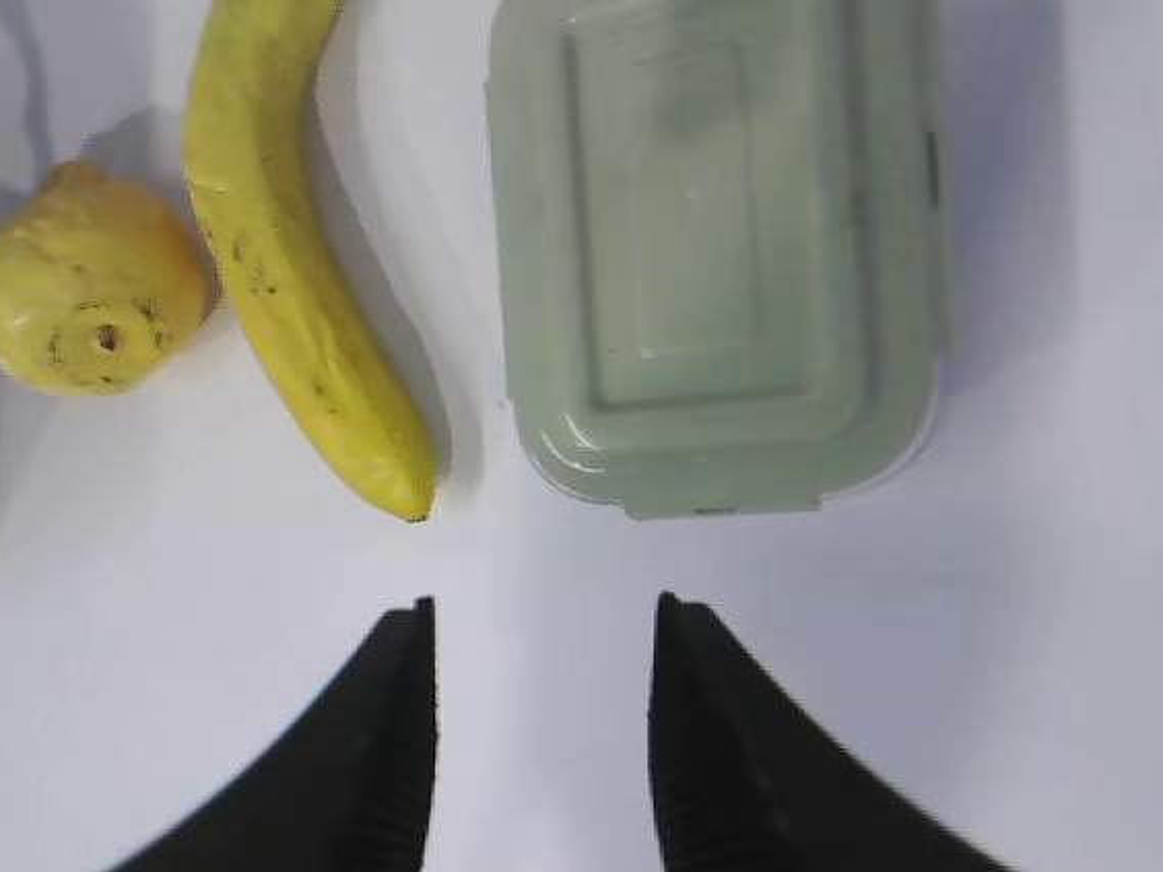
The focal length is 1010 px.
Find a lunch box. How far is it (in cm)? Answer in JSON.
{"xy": [720, 248], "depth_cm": 23.7}
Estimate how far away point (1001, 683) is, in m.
0.273
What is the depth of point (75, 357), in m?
0.327
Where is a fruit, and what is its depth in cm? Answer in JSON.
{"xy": [85, 308], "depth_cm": 31.9}
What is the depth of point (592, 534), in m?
0.314
